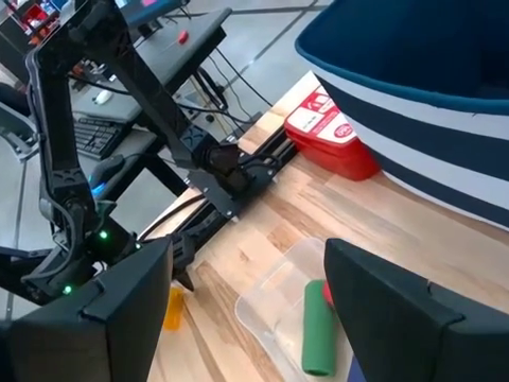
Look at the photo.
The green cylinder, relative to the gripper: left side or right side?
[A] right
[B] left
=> [A] right
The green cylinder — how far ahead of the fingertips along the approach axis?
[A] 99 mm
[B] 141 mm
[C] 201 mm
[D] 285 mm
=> [C] 201 mm
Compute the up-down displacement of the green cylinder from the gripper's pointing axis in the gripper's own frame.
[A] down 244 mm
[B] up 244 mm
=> [A] down 244 mm
